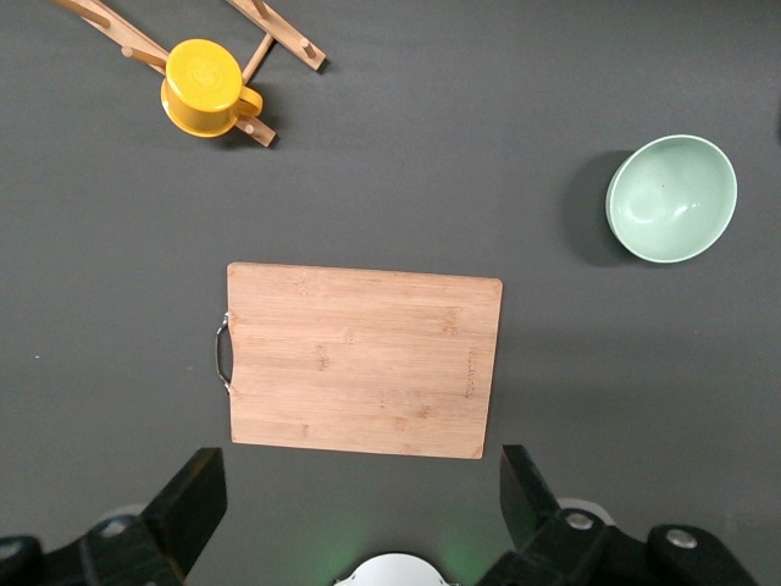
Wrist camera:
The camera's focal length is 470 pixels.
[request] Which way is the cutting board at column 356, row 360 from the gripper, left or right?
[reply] Left.
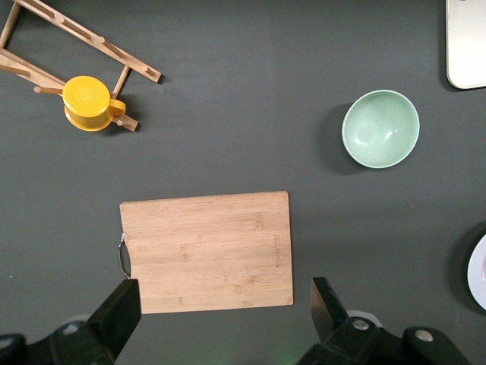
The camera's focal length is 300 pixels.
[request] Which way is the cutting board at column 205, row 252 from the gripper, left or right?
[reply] Left.
